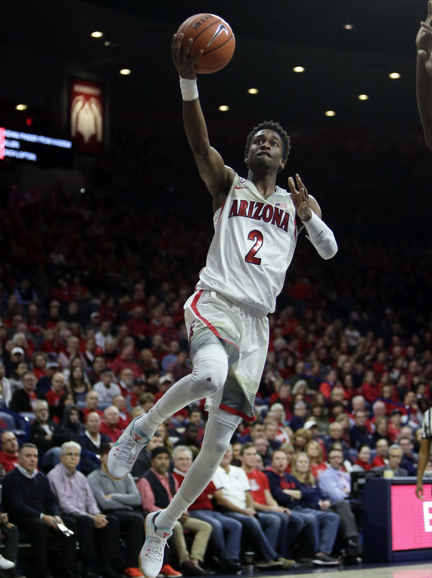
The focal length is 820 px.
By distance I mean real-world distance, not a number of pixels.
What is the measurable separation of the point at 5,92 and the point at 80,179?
2.66 meters

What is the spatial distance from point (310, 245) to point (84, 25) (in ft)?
25.6

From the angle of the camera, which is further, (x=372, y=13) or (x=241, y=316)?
(x=372, y=13)

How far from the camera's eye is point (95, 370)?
11517 millimetres

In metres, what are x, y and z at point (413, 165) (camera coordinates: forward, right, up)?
(22.54, 5.41, 3.40)

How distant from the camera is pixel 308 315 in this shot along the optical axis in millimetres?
17291

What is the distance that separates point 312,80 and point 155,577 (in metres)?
17.0

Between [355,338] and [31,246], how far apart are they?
6861 millimetres

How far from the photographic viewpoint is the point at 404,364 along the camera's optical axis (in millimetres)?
16020

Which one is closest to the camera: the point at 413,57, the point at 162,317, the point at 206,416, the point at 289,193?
the point at 289,193

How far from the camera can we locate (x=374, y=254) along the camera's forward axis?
21.3 meters

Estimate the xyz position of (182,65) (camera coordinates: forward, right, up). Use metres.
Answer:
(4.46, -0.18, 1.21)

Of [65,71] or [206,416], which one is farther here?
[65,71]

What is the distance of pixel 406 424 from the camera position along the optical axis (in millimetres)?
13090

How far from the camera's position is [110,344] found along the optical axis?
1259cm

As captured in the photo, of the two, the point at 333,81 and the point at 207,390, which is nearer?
the point at 207,390

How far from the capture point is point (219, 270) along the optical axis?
4676 mm

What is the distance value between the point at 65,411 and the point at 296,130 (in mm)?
14855

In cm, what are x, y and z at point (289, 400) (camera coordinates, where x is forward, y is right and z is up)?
(1272, 115, -172)

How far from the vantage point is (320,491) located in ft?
33.3

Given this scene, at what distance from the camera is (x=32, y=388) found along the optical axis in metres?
10.0

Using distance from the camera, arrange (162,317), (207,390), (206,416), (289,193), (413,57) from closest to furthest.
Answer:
(207,390) → (289,193) → (206,416) → (162,317) → (413,57)

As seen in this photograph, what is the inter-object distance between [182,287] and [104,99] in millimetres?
5356
